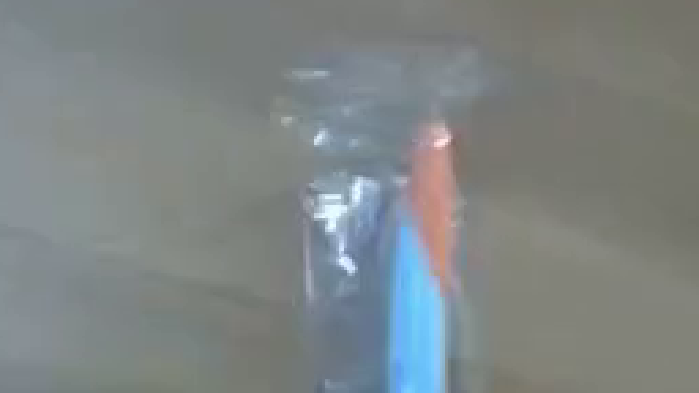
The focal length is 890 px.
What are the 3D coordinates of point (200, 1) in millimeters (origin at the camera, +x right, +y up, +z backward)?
(-19, 26, -128)

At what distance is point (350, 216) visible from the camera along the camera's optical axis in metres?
0.125

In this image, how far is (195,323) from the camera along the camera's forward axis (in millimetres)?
119

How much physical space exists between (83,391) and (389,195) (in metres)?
0.047

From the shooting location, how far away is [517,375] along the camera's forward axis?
0.124 metres

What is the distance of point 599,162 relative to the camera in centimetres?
13.3

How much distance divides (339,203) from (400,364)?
0.024 m

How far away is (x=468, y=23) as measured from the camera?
13.4 centimetres

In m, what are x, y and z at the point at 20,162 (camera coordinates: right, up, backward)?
(-0.040, 0.004, -0.119)

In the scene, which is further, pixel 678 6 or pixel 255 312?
pixel 678 6

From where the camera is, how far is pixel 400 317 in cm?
12.3

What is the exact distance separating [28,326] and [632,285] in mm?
83

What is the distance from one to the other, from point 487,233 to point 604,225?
0.75 inches

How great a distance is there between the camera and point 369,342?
0.122 meters

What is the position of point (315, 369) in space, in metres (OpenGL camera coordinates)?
(-0.004, -0.023, -0.120)

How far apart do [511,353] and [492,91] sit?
0.128ft

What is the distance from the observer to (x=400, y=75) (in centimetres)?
13.1

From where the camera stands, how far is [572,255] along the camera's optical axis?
0.424 feet
